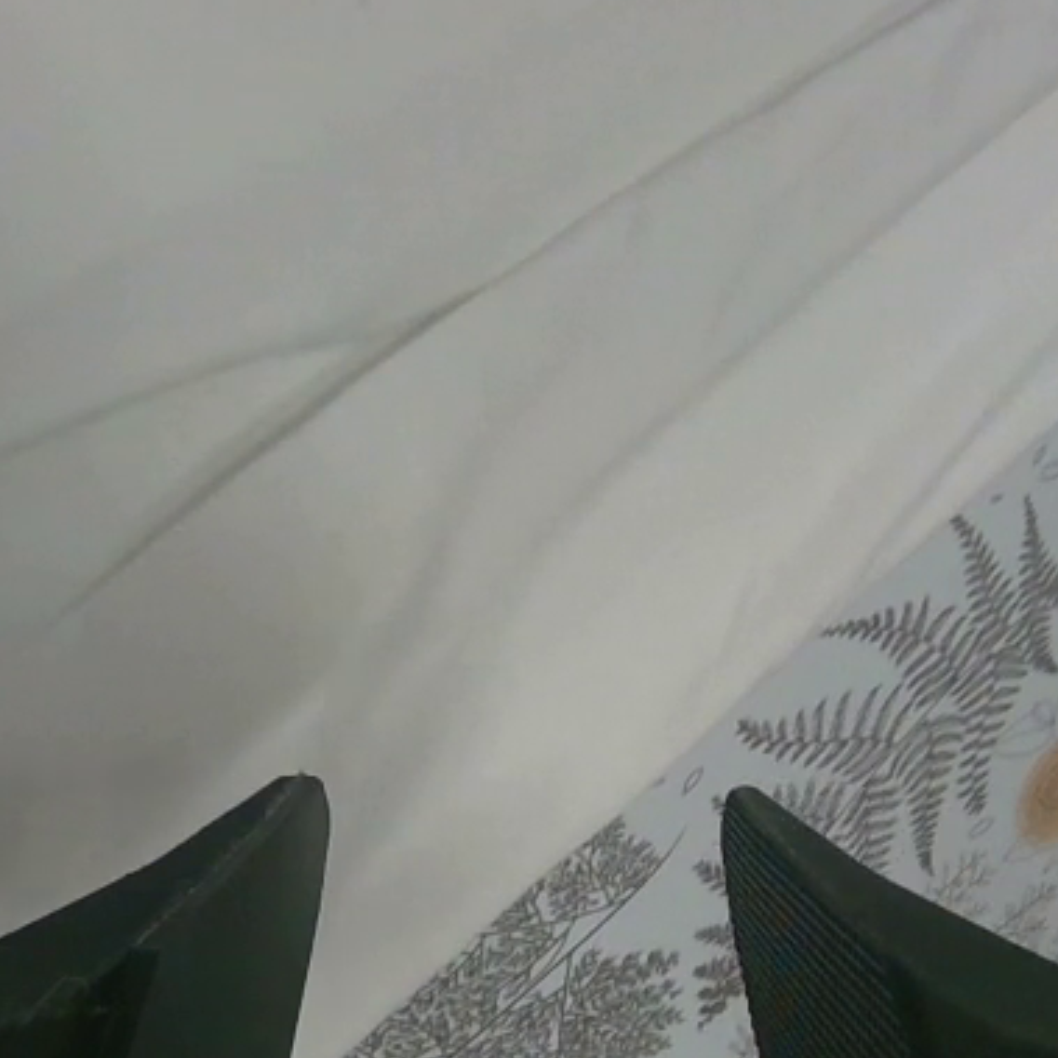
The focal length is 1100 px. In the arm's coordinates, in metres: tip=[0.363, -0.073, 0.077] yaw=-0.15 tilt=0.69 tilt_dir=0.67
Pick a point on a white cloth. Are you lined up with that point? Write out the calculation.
White cloth: at (191, 397)
Where the gripper would land if lowered vertically: (354, 659)
Offset right in the picture ≈ -0.024 m
Offset up in the picture ≈ 0.048 m
Picture right, in the arm's axes = (cos(yaw), sin(yaw)) = (cos(-0.15), sin(-0.15)) = (0.989, -0.149)
Picture up, in the arm's axes = (-sin(yaw), cos(yaw)) = (0.149, 0.989)
Move = offset right * picture right + offset up * picture up = -0.024 * (0.989, -0.149) + 0.048 * (0.149, 0.989) = (-0.017, 0.051) m
Goal = tip + move = (0.363, -0.073) + (-0.017, 0.051) = (0.346, -0.022) m
Distance to move = sqrt((-0.017)^2 + 0.051^2) = 0.054 m
Lined up (within 0.02 m)? 0.054 >= 0.02, so no
